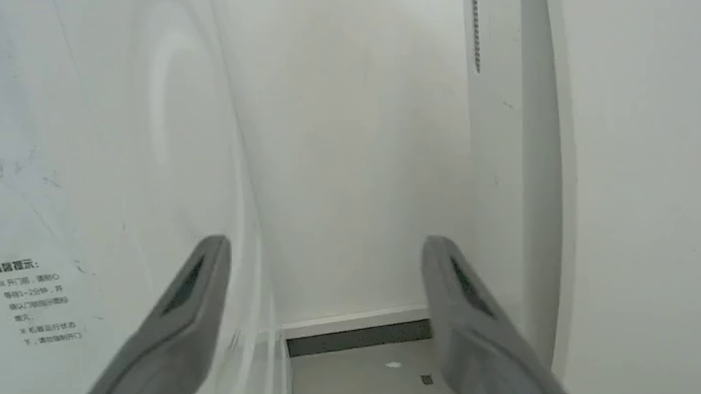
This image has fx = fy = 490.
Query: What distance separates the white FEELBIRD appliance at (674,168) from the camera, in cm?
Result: 39.6 cm
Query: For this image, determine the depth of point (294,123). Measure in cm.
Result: 72.5 cm
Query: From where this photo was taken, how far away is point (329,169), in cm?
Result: 75.2 cm
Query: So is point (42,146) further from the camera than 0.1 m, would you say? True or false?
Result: true
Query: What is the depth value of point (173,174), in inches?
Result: 14.1 in
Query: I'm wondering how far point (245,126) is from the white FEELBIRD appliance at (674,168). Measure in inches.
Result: 20.8 in
